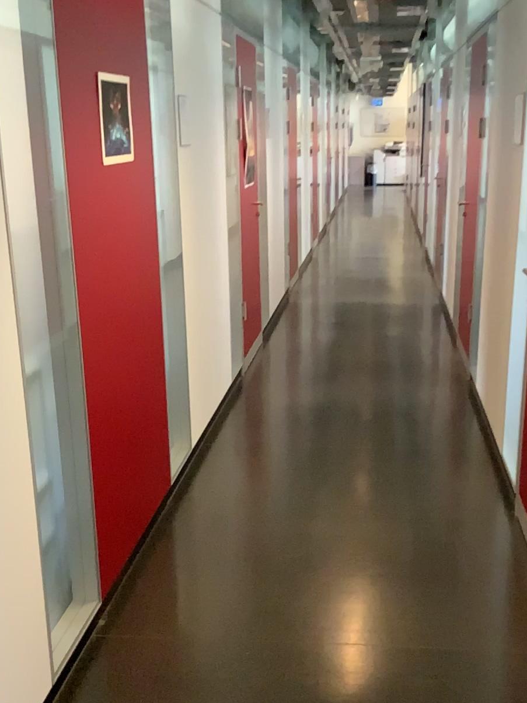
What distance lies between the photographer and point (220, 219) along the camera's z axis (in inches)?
197

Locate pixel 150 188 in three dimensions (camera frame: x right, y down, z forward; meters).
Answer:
(-0.42, -0.61, 3.59)

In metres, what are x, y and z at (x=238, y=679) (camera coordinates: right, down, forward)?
(-0.07, 0.97, 2.71)

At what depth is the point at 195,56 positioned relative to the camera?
15.0 feet

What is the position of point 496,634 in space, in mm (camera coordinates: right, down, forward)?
(748, 909, 2896)

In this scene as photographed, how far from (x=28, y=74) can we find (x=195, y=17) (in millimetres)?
2264

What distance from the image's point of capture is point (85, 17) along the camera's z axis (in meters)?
2.92

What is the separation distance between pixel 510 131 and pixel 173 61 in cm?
157

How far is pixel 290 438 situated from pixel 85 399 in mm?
1953

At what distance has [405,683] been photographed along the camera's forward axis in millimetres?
2660

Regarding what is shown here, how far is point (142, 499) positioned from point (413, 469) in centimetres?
140

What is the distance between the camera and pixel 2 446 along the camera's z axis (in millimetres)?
2217

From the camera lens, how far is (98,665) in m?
2.79

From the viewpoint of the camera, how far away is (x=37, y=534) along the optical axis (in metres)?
2.57

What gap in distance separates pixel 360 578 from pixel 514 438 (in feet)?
3.58

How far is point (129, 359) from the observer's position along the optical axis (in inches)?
134

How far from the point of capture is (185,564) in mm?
3435

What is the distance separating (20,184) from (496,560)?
2.16m
